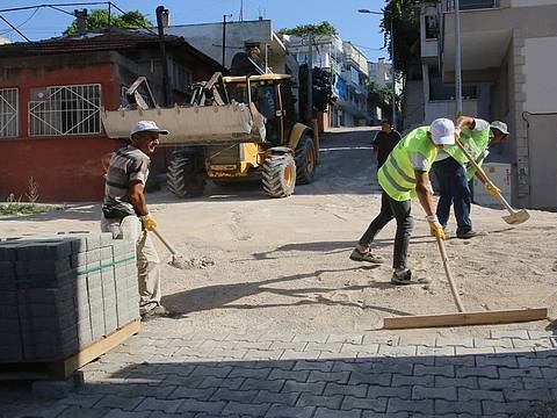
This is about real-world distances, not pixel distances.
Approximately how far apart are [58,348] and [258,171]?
10.5 metres

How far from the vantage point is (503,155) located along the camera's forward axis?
1743cm

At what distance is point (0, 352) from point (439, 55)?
67.5ft

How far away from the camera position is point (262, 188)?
14925mm

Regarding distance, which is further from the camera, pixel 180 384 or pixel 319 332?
pixel 319 332

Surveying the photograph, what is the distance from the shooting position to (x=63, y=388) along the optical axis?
4029 millimetres

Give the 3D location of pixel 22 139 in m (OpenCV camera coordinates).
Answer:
(-7.00, -1.89, 17.97)

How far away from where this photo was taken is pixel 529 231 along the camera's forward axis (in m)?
8.37

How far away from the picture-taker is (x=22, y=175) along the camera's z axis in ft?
58.9

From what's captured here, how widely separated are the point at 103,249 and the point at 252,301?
6.43ft

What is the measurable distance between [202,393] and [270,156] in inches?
407

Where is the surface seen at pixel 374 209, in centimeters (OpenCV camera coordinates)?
(177, 1, 1212)

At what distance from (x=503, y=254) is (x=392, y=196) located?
166 cm

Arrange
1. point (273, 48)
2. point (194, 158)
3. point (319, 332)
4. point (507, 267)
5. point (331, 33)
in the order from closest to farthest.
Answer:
point (319, 332) < point (507, 267) < point (194, 158) < point (273, 48) < point (331, 33)

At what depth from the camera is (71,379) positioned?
4.13 metres

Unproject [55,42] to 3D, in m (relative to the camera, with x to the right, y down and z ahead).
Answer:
(-7.06, -5.27, 20.77)

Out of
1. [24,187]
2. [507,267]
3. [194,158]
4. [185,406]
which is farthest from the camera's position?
[24,187]

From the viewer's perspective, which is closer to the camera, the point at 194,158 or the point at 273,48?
the point at 194,158

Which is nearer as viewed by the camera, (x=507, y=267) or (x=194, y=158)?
(x=507, y=267)

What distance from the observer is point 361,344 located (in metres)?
4.87

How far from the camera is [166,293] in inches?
263

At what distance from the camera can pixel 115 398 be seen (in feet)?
13.2

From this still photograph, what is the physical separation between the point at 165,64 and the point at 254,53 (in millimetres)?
3140
